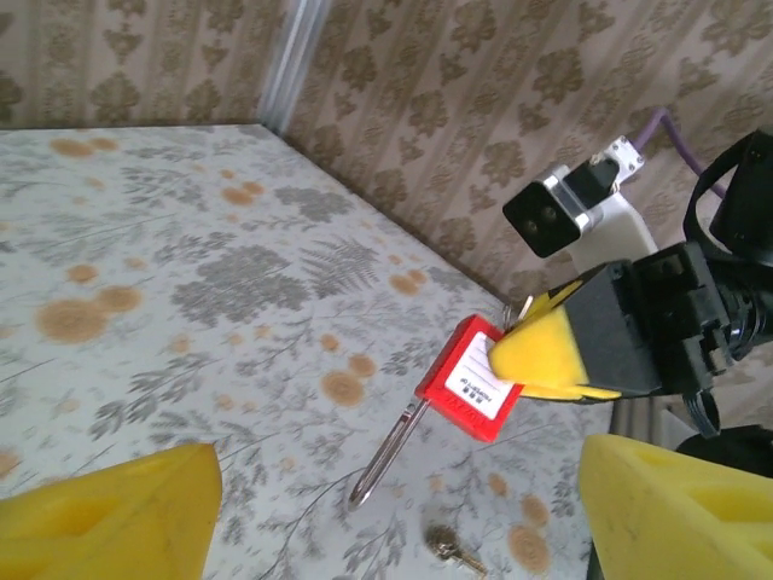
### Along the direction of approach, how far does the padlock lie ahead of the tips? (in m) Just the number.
0.098

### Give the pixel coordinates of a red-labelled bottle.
Not in this picture.

